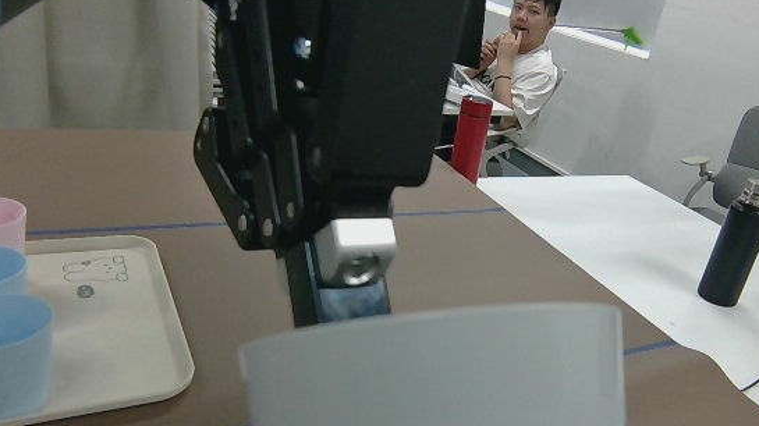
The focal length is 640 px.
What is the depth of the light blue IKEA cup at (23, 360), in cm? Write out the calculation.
Actual size ≈ 9.6 cm
Edge pixels: (23, 295), (23, 415)
Size in the image = 415 - 295 = 120 px
Distance = focal length · actual size / size in the image = 640 · 9.6 / 120 = 51.2 cm
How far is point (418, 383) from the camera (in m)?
0.12
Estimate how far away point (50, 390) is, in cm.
55.2
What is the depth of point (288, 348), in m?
0.13
